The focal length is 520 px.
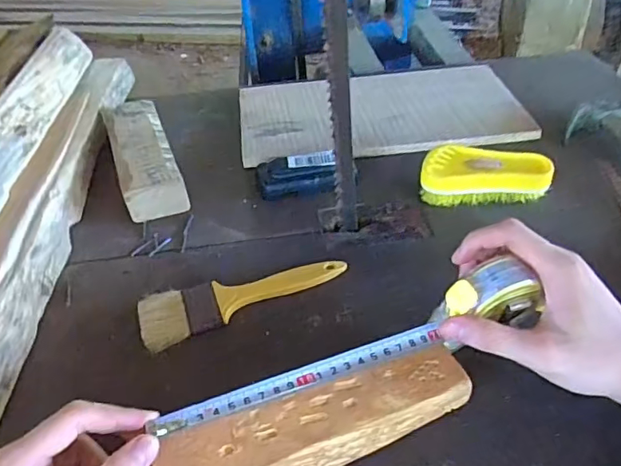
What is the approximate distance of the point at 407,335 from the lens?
0.369 metres

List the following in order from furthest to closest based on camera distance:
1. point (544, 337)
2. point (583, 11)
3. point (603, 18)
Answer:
point (603, 18), point (583, 11), point (544, 337)

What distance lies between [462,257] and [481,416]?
108 mm

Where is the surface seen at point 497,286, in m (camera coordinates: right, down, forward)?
(0.121, 0.035, 0.338)

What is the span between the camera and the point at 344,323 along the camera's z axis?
42.8 centimetres

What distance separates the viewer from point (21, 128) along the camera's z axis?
1.758 feet

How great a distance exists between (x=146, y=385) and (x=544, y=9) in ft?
3.923

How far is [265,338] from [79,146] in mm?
329

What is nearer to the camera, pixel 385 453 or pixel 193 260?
pixel 385 453

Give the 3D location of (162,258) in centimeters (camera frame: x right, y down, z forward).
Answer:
(-13.9, 2.4, 49.3)

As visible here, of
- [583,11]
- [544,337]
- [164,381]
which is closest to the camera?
[544,337]

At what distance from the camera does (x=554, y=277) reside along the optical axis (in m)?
0.334

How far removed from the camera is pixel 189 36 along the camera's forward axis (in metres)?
2.525

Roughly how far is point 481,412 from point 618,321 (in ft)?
0.346

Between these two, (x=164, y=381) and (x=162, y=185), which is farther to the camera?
(x=162, y=185)

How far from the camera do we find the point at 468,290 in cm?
33.7

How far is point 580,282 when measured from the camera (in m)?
0.332

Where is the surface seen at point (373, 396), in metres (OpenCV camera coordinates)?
(0.040, 0.104, 0.333)

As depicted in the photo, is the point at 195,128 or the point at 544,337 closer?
the point at 544,337

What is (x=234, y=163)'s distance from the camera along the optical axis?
1.934ft

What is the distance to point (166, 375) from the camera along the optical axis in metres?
0.389

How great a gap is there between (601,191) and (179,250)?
16.72 inches

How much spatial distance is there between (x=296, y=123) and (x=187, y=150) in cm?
13.2
